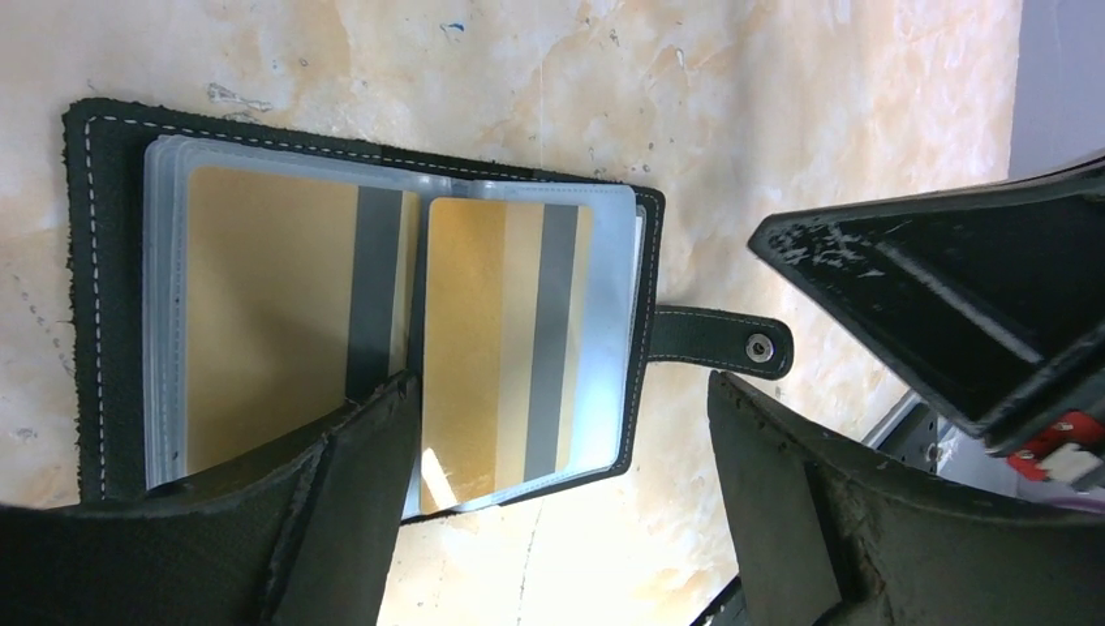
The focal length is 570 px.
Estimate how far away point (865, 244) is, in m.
0.16
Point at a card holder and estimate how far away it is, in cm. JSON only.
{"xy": [112, 129], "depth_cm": 10.3}
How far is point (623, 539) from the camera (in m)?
0.23
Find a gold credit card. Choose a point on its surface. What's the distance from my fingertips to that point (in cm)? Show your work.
Where the fingertips would meet: at (561, 386), depth ≈ 14.9 cm
Gold credit card: at (508, 248), depth ≈ 15.4 cm
Ahead = object depth - fingertip depth = 15.4 - 14.9 = 0.5 cm
Right of the fingertips ≈ -1.4 cm
Down from the fingertips ≈ -3.7 cm
Total distance = √(ahead² + right² + down²) = √(0.5² + (-1.4)² + (-3.7)²) = 4.0 cm
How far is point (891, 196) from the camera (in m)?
0.30
